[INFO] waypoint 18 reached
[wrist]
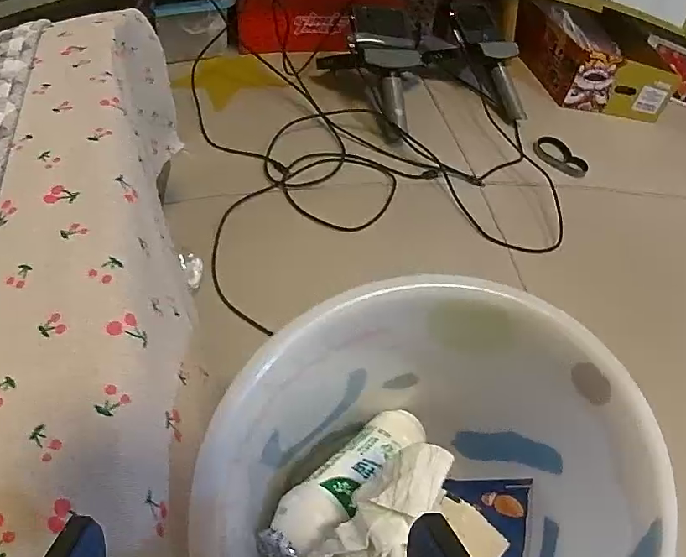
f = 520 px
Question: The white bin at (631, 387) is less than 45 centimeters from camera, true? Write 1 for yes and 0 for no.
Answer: 1

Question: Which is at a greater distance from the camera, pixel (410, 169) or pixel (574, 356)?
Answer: pixel (410, 169)

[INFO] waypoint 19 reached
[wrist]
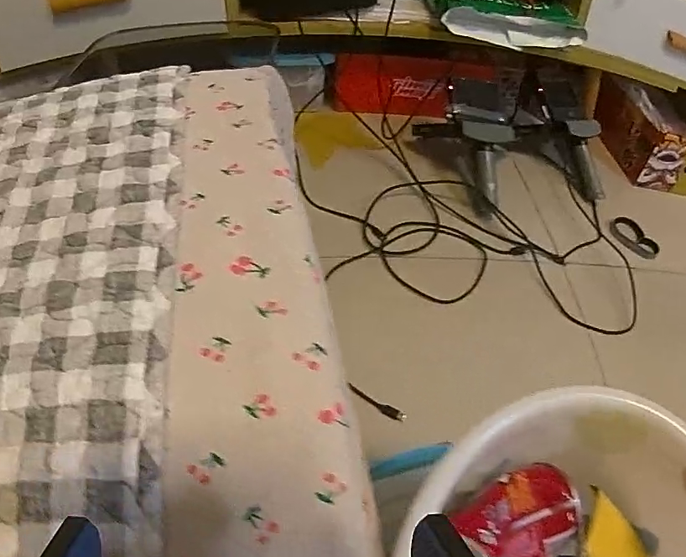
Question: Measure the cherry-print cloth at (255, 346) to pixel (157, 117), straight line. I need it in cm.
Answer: 18.6 centimeters

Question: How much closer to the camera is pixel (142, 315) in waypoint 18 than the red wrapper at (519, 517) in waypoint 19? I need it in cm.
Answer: 3.9 centimeters

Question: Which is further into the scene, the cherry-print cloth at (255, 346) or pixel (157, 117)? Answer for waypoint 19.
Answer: pixel (157, 117)

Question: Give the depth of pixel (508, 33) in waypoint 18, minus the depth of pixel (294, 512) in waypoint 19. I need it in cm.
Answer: 66.3 centimeters

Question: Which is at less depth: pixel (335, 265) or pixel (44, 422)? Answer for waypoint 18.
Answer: pixel (44, 422)

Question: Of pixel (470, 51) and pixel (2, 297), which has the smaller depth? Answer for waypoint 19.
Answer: pixel (2, 297)

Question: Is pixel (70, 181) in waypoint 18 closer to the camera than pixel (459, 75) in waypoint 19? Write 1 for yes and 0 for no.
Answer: 1

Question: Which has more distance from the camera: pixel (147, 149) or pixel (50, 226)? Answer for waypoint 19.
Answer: pixel (147, 149)

